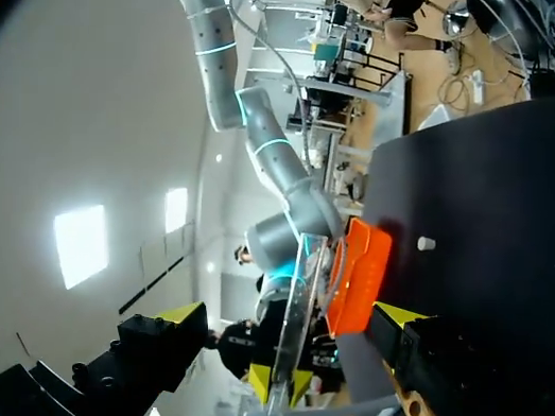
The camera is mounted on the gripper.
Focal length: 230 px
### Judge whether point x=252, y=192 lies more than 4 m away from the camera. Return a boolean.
True

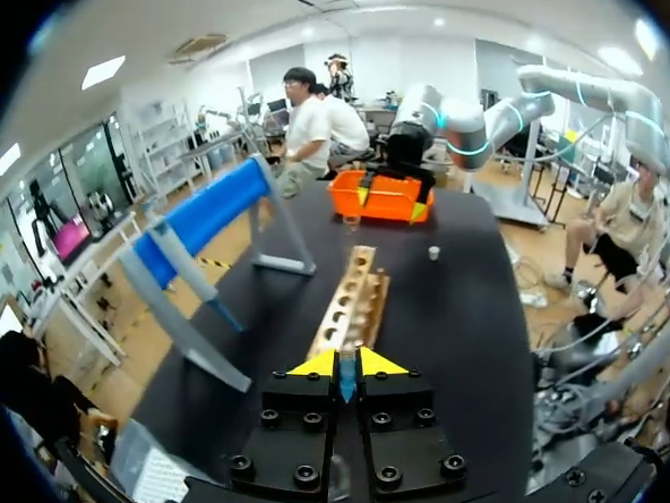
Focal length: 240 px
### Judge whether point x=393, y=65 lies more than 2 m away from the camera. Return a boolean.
True

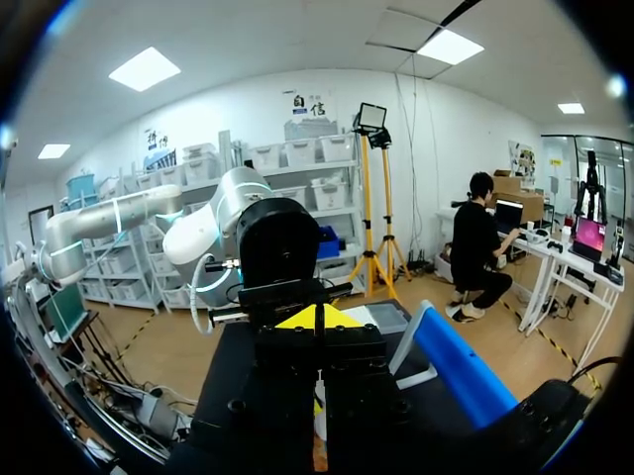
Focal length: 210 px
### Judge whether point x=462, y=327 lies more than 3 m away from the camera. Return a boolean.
False

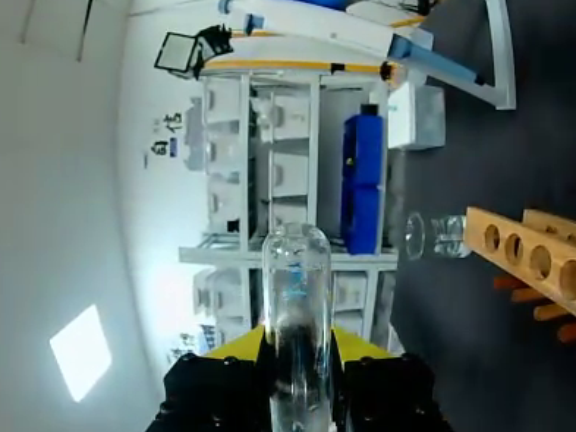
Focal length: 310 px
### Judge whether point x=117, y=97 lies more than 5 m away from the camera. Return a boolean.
False

